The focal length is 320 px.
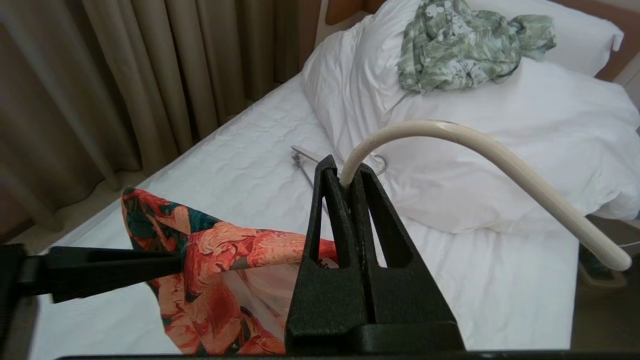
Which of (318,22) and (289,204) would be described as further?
(318,22)

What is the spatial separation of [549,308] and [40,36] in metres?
1.841

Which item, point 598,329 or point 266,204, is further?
point 598,329

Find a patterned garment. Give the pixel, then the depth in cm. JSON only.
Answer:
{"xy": [464, 45], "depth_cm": 83.9}

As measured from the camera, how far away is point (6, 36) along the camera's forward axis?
42.02 inches

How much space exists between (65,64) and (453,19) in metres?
1.410

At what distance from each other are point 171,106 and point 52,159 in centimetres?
52.8

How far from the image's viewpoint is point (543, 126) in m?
0.874

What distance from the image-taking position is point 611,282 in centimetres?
127.7

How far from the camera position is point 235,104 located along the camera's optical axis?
73.03 inches

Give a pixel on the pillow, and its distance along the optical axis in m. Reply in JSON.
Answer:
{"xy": [573, 43], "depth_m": 1.092}

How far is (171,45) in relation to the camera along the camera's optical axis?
1.400m

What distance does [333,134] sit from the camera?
110.1 cm

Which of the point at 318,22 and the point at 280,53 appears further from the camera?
the point at 280,53

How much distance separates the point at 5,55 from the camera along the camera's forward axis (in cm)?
109.2

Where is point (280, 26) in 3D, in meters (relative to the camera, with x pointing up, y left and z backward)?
(0.876, 0.244, -1.813)

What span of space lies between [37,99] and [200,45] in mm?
669

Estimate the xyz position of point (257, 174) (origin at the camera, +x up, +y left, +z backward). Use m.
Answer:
(0.021, 0.210, -1.025)

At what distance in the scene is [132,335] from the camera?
0.690 meters
